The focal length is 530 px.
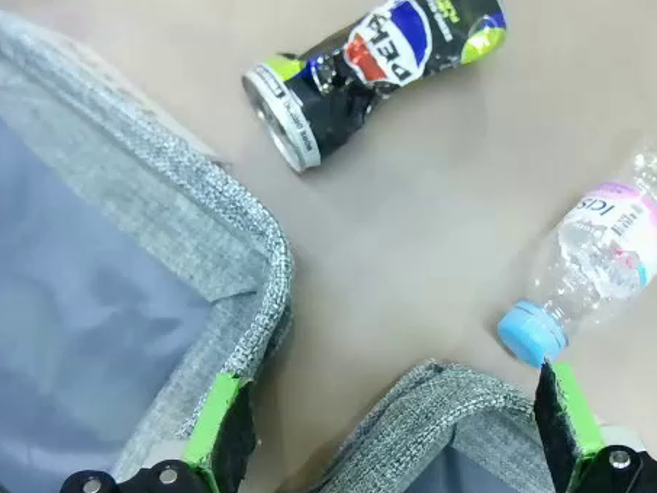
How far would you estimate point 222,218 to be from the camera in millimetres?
181

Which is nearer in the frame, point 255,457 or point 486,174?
point 255,457

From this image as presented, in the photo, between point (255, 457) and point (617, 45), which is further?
point (617, 45)

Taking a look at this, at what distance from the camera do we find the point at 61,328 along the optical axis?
0.245 metres

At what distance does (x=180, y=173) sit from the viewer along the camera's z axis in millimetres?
177

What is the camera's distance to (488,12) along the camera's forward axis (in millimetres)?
232

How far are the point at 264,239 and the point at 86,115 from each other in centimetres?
9.4

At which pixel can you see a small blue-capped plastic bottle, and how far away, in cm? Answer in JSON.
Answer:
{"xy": [612, 245], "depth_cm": 21.9}

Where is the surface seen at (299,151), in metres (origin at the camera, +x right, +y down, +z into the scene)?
(-0.014, -0.044, 0.240)

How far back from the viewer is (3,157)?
255mm

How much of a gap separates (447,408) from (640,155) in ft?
0.696

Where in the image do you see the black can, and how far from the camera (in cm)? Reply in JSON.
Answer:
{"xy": [379, 42], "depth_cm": 23.1}

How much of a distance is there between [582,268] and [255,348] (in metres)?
0.159

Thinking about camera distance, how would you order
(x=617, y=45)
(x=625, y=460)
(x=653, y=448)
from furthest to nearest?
1. (x=617, y=45)
2. (x=653, y=448)
3. (x=625, y=460)

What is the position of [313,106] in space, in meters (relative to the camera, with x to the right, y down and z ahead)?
(-0.007, -0.061, 0.225)

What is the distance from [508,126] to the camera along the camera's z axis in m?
0.275

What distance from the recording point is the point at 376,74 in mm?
233

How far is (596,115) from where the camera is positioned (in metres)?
0.279

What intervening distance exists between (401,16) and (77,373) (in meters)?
0.237
